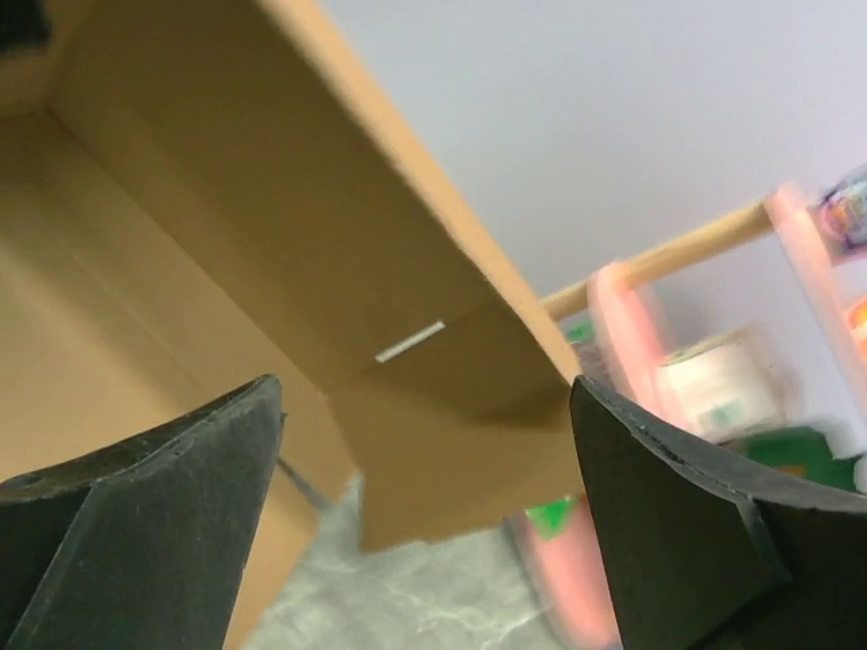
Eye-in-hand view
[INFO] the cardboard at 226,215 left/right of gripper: left
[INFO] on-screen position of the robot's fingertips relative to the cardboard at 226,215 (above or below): below
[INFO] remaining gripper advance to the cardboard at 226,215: 6.9 inches
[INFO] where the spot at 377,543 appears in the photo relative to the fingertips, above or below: below
